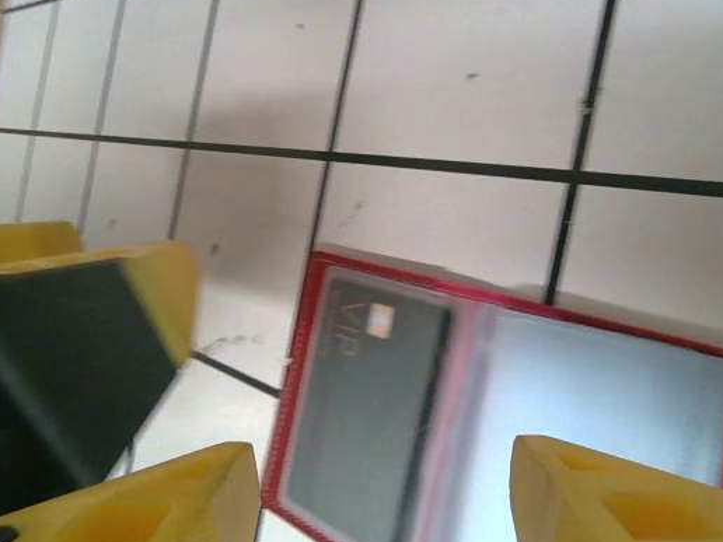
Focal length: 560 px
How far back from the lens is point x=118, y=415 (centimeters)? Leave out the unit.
13.9
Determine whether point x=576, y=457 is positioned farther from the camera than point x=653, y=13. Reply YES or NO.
NO
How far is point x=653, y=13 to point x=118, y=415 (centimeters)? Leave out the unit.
18.0
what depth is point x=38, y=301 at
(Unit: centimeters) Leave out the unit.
12.3
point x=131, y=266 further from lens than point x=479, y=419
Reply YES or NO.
NO
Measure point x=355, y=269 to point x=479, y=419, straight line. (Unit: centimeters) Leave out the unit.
7.1
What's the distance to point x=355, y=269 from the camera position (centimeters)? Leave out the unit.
20.9
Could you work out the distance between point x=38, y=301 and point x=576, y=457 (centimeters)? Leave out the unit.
11.3
